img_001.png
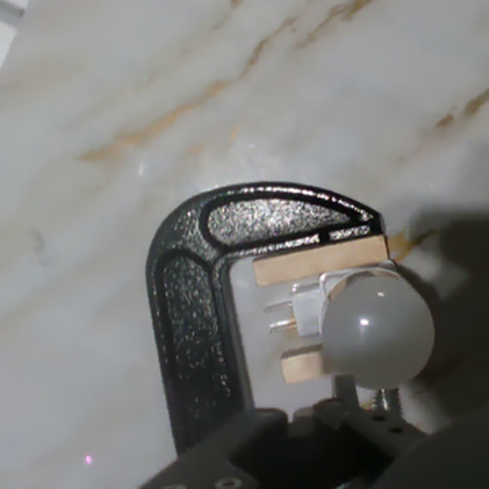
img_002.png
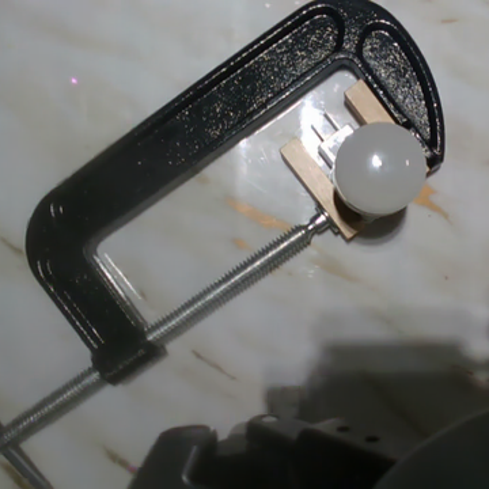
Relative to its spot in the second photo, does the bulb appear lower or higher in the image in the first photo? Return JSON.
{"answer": "lower"}
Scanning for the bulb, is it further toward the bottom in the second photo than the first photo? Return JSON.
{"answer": "no"}
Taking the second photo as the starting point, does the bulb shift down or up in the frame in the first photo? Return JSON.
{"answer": "down"}
